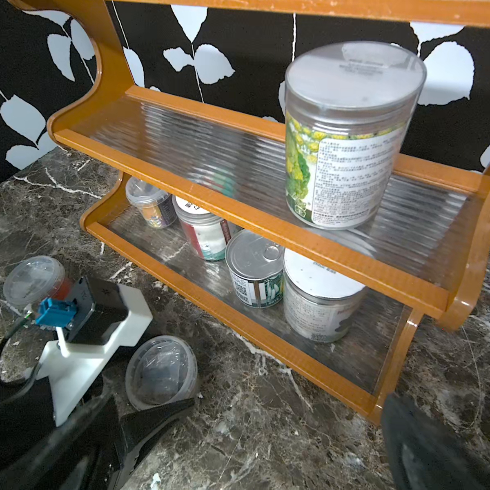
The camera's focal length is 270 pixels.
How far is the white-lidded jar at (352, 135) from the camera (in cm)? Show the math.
Physical size ≈ 7.4 cm
Opposite edges: (286, 135), (404, 135)
Size in pixels = 404 - 286 = 118 px
Distance = focal length × physical size / size in pixels = 270 × 7.4 / 118 = 16.9 cm
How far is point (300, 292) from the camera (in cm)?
25.2
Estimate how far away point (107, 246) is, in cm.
46.3
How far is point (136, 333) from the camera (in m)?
0.205
